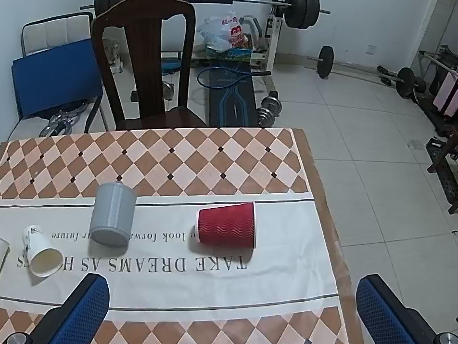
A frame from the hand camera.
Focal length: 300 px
The red ribbed paper cup — how wide is it in reality?
=> around 104 mm
How far back from the lens is the red ribbed paper cup?
=> around 519 mm
how far between the red ribbed paper cup at (228, 226) and the grey mug at (111, 214)
=> around 211 mm
